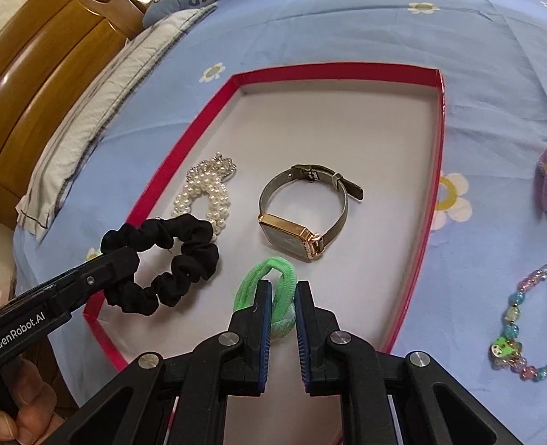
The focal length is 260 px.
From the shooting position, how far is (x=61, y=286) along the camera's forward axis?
0.325ft

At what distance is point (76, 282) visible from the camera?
109 millimetres

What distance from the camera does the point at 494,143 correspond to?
5.05 inches

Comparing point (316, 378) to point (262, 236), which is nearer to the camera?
point (316, 378)

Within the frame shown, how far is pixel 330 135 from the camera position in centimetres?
18.8

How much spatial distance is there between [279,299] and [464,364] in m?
0.104

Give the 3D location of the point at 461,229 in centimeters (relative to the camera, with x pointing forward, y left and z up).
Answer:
(12.0, -10.6, -0.4)

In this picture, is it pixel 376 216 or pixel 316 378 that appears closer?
pixel 316 378

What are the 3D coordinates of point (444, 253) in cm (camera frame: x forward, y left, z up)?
(12.0, -9.3, -1.7)

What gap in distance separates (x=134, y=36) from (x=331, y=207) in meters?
1.097

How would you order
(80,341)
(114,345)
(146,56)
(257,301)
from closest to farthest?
(257,301) → (114,345) → (80,341) → (146,56)

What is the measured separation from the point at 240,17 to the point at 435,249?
0.555m

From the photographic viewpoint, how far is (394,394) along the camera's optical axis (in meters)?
0.061

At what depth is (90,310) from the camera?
179 mm

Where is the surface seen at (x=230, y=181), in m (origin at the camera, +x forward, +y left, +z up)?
(0.209, 0.035, 0.033)

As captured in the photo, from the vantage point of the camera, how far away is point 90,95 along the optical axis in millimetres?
505

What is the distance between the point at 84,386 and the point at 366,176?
32.7cm

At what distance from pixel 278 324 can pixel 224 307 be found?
49mm

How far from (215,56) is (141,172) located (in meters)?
0.236

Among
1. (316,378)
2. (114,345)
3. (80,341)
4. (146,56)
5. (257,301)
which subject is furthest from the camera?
(146,56)

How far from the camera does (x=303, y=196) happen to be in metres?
0.173

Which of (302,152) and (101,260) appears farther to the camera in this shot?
(302,152)

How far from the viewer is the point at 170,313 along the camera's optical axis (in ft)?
0.568
